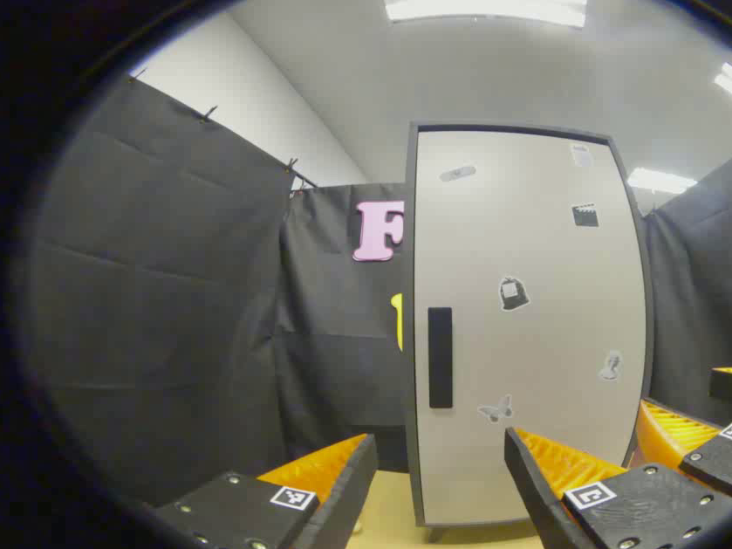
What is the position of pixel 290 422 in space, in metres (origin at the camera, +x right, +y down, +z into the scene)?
(-0.417, 0.777, 1.147)

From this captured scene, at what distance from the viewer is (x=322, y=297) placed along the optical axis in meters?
1.284

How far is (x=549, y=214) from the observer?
34.2cm

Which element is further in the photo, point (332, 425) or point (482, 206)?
point (332, 425)

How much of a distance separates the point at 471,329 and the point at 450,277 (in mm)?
88

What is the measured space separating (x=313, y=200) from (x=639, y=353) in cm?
150.7

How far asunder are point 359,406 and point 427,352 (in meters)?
0.896

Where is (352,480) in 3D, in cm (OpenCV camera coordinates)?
(-1.4, 9.6, 8.7)

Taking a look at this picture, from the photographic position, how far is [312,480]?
0.082 meters

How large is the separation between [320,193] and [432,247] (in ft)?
3.966

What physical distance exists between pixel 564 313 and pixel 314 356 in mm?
1068

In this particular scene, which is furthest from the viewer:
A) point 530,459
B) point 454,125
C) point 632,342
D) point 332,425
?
point 332,425

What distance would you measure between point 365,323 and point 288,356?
411mm

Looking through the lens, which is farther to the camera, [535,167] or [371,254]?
[371,254]

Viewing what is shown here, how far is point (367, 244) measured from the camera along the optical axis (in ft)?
4.296

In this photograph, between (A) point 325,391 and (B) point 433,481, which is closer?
(B) point 433,481

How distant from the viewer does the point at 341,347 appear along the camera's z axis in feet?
3.797

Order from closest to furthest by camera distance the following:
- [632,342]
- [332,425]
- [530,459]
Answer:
[530,459] → [632,342] → [332,425]

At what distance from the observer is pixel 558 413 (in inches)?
11.25

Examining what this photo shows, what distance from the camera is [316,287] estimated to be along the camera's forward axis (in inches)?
51.33

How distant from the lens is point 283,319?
130.3 cm

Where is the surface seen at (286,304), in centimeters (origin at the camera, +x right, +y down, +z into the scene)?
(-39.3, 15.5, 132.2)

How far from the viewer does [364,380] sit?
1103 mm
